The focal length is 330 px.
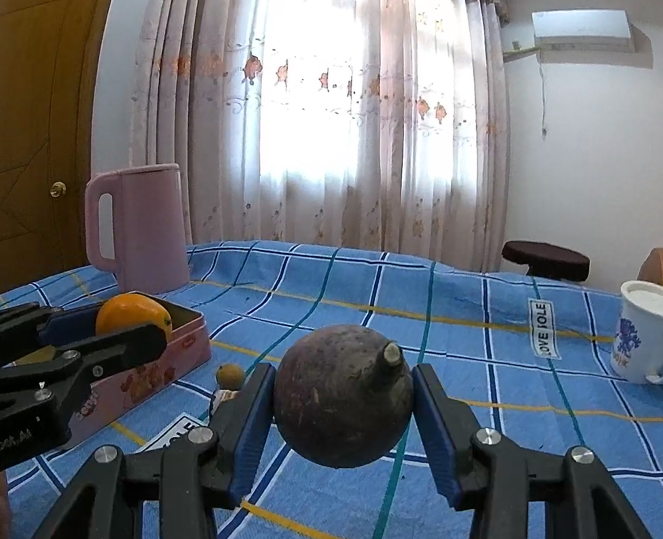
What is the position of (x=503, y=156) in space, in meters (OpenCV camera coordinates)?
(1.255, -0.843, 2.112)

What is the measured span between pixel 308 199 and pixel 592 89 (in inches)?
87.52

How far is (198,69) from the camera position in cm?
98.5

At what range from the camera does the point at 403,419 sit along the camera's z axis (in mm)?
96

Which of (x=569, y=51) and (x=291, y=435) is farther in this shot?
(x=569, y=51)

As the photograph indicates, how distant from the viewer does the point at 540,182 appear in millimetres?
2103

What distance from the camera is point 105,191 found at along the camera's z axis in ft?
1.450

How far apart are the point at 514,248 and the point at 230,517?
6.939 ft

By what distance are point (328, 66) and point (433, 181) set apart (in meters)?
0.909

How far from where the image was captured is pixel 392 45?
139.2cm

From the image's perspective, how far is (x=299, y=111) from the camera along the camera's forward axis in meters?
1.285

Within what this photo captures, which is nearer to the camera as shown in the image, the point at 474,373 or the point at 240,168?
the point at 474,373

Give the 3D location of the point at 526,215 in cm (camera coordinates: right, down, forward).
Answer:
(149.4, -43.4, 223.3)

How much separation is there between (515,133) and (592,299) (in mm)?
2386

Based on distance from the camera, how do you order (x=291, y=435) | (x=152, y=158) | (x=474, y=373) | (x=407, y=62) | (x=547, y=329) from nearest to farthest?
(x=291, y=435) < (x=474, y=373) < (x=547, y=329) < (x=152, y=158) < (x=407, y=62)

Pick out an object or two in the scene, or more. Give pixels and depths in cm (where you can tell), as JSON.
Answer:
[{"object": "stub stem", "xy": [386, 364], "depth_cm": 8.4}, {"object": "white mug", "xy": [647, 340]}, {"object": "tin", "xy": [165, 373], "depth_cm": 27.2}, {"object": "small tan fruit", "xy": [230, 375], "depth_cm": 27.3}]

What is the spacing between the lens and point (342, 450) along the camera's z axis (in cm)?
9.0

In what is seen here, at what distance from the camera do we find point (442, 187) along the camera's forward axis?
1.907 metres
